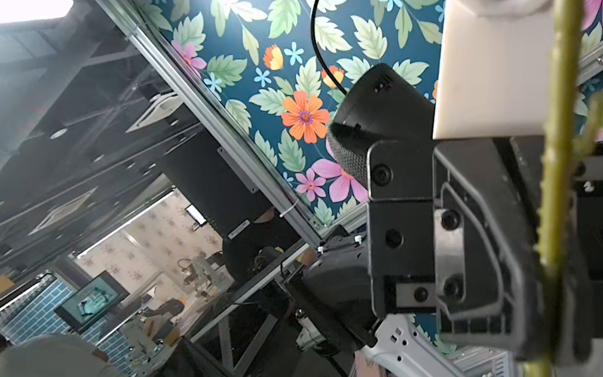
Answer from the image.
What's the depth of the spot at pixel column 372, row 103 in this frame? (Unit: mm) Answer: 226
Depth of the spot at pixel column 333, row 289 from the viewer? (Unit: mm) Answer: 432
The spot at pixel column 327, row 107 and the spot at pixel column 392, row 309: which one is nearer to the camera? Answer: spot at pixel column 392, row 309
depth from camera for the spot at pixel column 204, row 172
(Unit: mm) Answer: 980
What distance separates the spot at pixel column 377, row 77 from the spot at pixel column 204, row 172? (Unit: mm) Answer: 787
